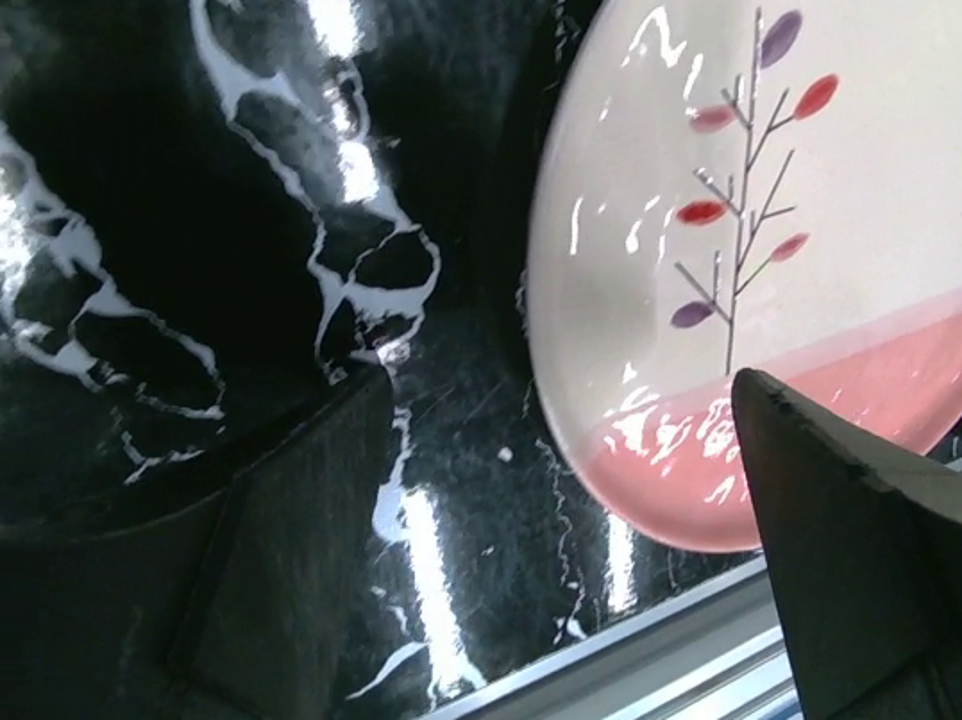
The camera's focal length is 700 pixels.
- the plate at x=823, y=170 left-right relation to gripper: Right.
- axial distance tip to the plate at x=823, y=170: 6 centimeters.
